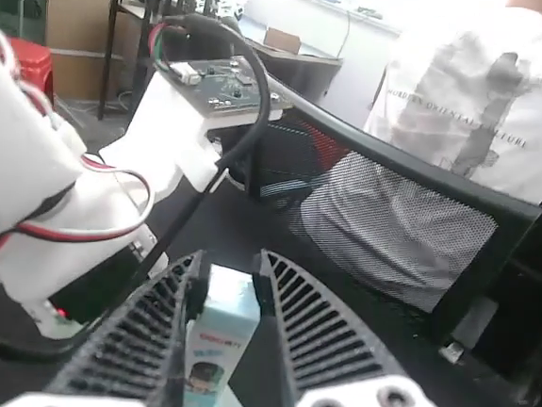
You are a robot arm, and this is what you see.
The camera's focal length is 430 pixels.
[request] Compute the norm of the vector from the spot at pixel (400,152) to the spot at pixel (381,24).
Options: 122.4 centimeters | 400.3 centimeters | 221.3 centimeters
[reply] 221.3 centimeters
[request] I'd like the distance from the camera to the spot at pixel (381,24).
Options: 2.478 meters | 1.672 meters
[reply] 2.478 meters
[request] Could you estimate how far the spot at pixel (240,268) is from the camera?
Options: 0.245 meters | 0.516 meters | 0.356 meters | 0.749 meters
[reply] 0.516 meters
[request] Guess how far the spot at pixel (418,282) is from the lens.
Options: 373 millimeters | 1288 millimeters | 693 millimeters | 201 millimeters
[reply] 693 millimeters
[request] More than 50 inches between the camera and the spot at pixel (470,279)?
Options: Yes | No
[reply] No
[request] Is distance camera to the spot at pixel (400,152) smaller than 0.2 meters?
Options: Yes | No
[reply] No
